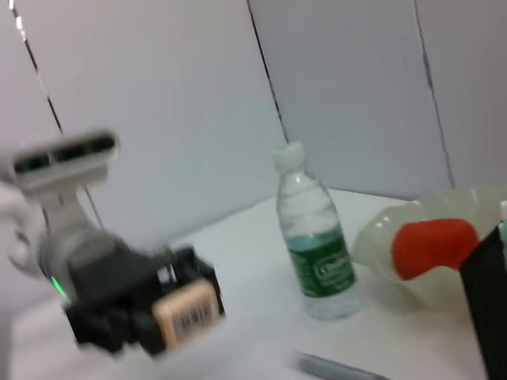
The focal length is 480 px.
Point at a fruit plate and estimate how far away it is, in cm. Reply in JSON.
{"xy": [439, 288], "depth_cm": 41.2}
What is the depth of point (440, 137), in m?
0.64
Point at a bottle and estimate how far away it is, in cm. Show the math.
Position in the image: (310, 226)
Opposite edges: (285, 144), (339, 317)
Span in pixels = √((339 - 285)² + (317 - 144)²) = 181 px
True span ≈ 18.0 cm
Distance from the camera = focal length × true span / span in pixels = 480 × 18.0 / 181 = 47.7 cm
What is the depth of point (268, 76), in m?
0.97
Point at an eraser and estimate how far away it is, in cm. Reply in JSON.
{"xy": [185, 313], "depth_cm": 34.7}
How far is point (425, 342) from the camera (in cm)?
40.9
